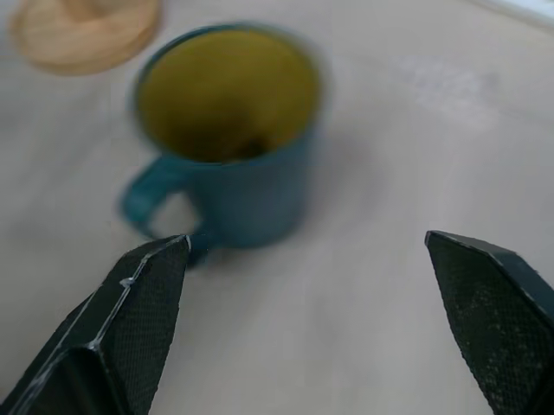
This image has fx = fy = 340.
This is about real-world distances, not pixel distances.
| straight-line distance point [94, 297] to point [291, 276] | 14.1 cm |
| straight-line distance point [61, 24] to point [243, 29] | 21.9 cm |
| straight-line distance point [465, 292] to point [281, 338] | 11.9 cm |
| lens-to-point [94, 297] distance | 6.5 cm |
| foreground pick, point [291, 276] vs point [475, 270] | Point [475, 270] |
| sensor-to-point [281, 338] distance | 18.0 cm |
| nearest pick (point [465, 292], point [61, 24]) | Point [465, 292] |
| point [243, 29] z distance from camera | 15.9 cm |
